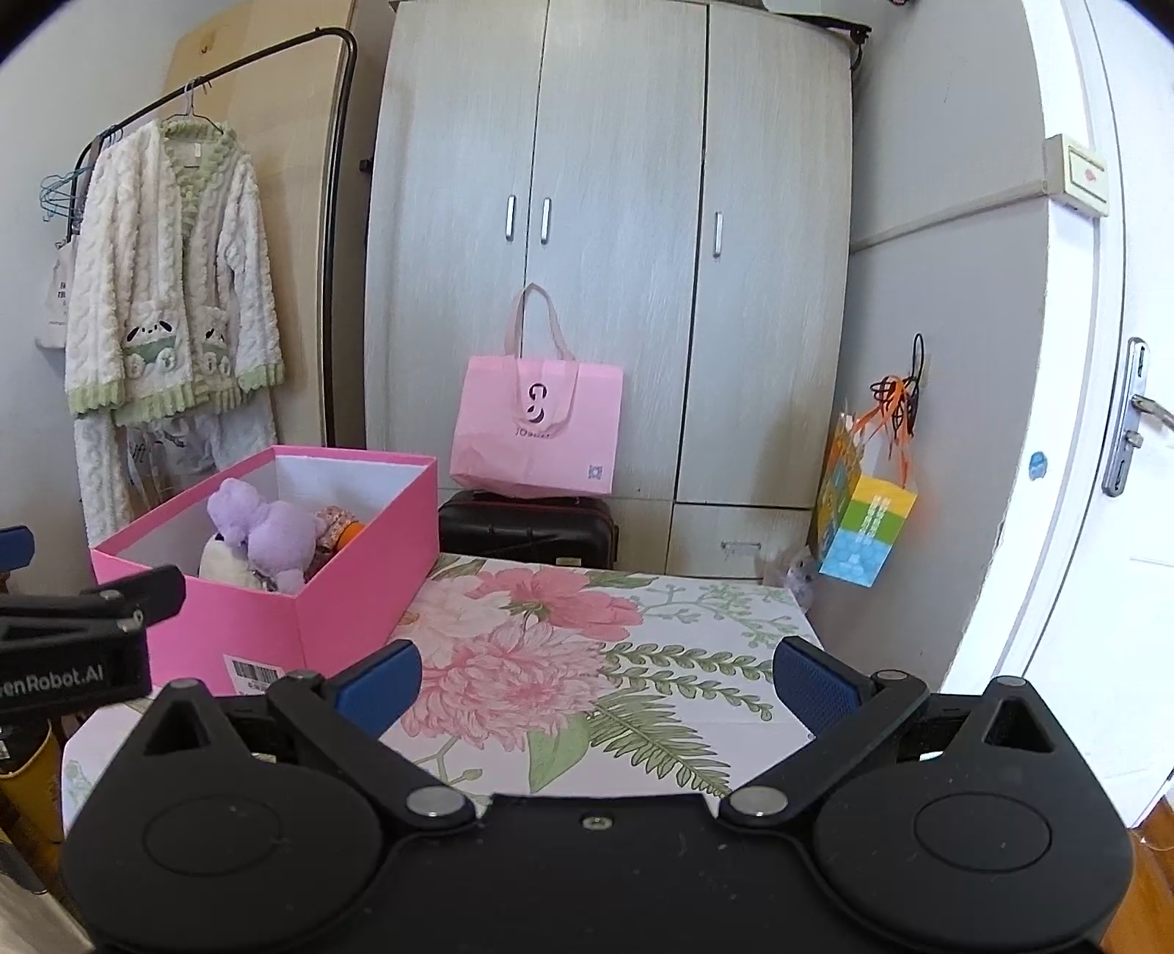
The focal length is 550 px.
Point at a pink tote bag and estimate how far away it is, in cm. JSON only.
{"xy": [536, 425], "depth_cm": 103.1}
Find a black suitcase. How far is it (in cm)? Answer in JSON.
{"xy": [560, 531], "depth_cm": 100.9}
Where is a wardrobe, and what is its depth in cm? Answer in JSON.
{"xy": [650, 160], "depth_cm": 94.5}
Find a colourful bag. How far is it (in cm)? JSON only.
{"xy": [862, 511], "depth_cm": 78.6}
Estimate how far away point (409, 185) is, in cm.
94.7
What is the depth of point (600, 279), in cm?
104.3
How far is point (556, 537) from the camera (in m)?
1.003
